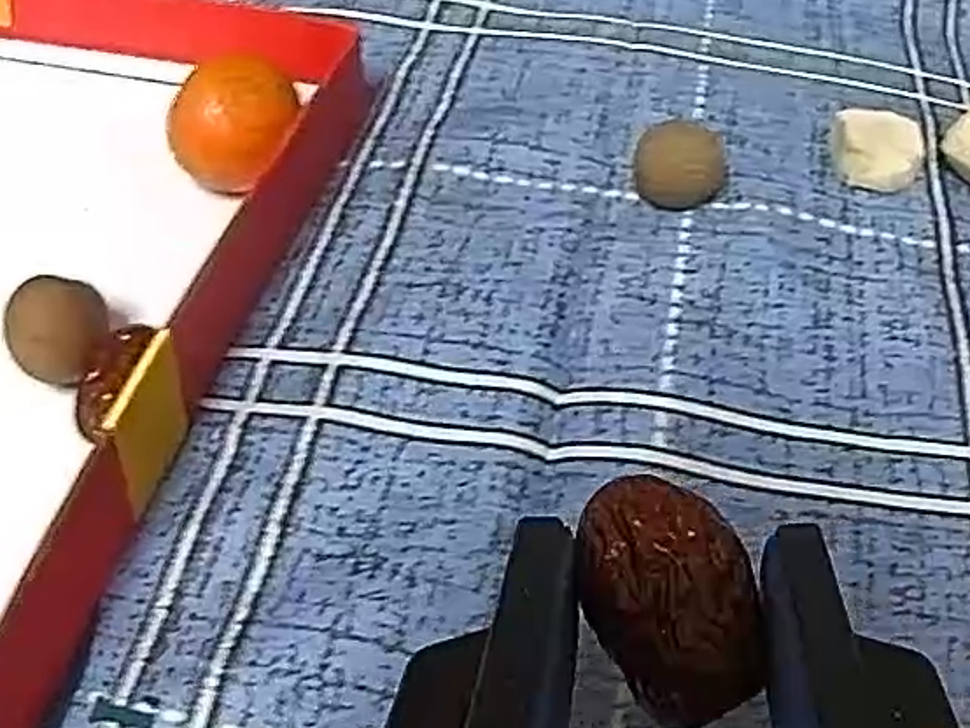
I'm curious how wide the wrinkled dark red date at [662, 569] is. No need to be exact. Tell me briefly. Looks like 2 centimetres.
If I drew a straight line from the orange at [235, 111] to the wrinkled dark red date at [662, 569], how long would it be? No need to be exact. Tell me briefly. My estimate is 18 centimetres.
